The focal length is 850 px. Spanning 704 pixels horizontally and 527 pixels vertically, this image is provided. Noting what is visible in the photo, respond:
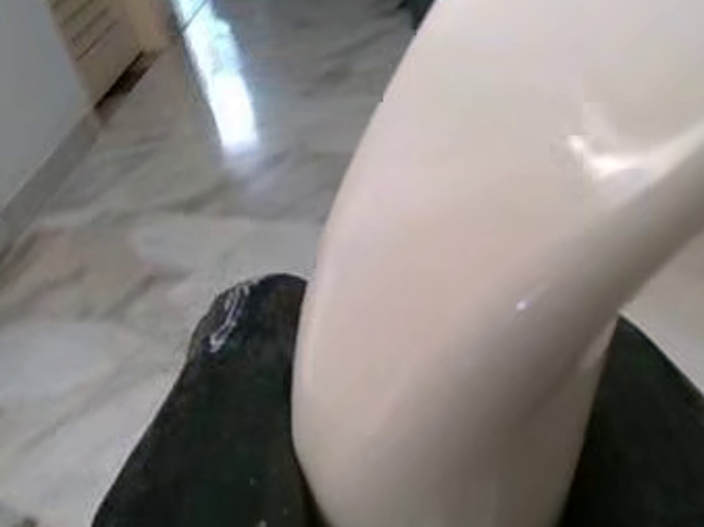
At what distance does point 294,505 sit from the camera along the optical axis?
0.06 meters

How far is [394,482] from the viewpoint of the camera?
0.185ft

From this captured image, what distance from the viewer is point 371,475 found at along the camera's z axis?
5.7 centimetres

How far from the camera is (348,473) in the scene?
0.190ft
